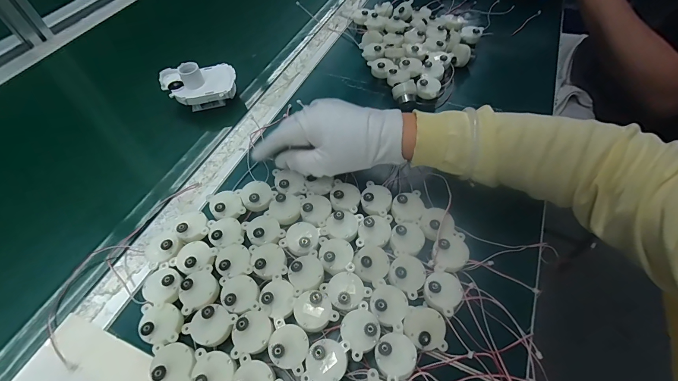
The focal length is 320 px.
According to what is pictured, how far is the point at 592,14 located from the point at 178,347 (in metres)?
0.743

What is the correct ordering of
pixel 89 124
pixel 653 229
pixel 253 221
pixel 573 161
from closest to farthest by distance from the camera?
pixel 653 229 → pixel 573 161 → pixel 253 221 → pixel 89 124

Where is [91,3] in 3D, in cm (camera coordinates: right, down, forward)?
(-50.1, -37.9, 65.0)

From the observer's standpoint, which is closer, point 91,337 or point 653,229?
point 653,229

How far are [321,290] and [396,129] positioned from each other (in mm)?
163

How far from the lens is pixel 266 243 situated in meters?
0.310

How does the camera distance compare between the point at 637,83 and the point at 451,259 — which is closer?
the point at 451,259

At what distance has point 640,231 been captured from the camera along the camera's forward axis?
0.242 m

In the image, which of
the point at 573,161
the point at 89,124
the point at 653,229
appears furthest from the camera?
the point at 89,124

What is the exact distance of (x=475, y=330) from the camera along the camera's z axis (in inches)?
11.12

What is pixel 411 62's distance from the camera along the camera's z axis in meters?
0.462

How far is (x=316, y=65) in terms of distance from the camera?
0.507 meters

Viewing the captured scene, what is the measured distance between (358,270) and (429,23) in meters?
0.426

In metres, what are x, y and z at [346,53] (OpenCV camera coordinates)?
(0.012, -0.222, 0.520)

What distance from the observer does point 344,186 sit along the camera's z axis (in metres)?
0.343

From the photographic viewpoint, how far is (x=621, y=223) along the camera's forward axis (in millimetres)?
263

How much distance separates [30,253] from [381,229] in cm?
89.0

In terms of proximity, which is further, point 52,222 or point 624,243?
point 52,222

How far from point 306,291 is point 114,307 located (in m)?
0.187

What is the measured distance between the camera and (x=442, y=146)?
298mm

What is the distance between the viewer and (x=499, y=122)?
0.288m

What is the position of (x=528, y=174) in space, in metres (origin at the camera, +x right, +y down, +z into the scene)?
(0.175, -0.015, 0.297)

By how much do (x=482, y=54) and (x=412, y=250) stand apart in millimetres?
378
